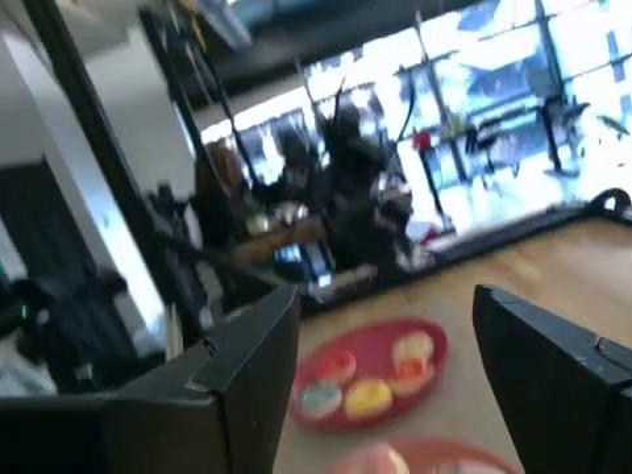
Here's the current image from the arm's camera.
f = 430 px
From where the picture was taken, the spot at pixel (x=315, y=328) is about 0.70 meters away.
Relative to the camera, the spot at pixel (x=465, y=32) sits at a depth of 3.82 meters.
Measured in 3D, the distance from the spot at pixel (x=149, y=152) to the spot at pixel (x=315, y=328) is 3.05 meters.
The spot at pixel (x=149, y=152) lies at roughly 3.37 meters from the camera.
